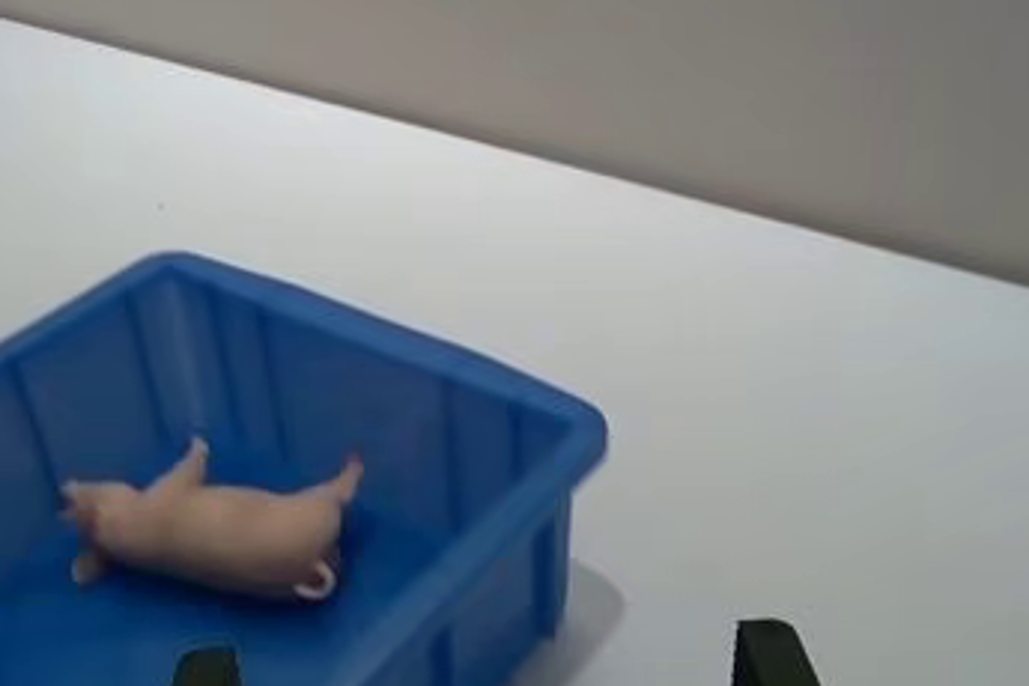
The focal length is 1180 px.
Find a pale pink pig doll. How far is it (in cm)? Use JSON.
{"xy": [231, 538], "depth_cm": 35.1}
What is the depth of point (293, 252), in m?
0.55
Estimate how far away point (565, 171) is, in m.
0.59
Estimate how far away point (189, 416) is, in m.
0.42
